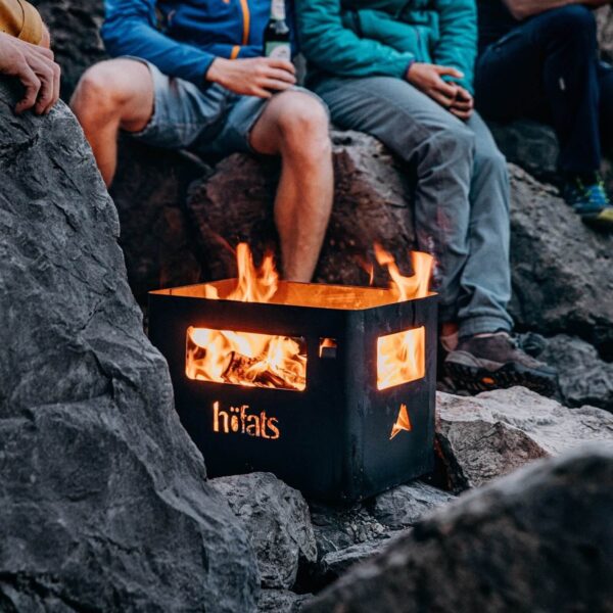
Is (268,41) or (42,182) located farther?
(268,41)

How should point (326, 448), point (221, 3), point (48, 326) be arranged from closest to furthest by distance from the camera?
point (48, 326) < point (326, 448) < point (221, 3)

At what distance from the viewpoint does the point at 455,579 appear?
1.12 metres

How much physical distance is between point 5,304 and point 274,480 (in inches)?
38.3

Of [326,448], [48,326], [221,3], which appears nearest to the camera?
[48,326]

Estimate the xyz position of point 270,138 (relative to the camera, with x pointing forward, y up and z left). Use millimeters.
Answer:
(3893, 698, 151)

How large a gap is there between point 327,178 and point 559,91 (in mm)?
1611

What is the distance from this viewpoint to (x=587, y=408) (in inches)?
132

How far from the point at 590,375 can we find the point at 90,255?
270 centimetres

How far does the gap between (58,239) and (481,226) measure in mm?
2434

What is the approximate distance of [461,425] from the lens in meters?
2.92

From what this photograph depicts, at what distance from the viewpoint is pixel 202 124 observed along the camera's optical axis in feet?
13.0

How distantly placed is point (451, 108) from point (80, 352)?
109 inches

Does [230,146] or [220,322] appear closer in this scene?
[220,322]

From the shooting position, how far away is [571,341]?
443 centimetres

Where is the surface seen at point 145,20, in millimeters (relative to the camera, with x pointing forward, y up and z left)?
(3943, 1201, 677)

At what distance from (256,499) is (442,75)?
8.30 ft

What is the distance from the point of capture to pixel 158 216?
14.1 feet

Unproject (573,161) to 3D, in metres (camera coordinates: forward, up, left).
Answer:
(4.73, 0.73, -1.35)

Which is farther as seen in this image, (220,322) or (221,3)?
(221,3)

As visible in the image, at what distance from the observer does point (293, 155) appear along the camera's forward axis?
378cm

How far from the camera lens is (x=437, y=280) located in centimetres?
394

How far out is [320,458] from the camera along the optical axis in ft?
8.33
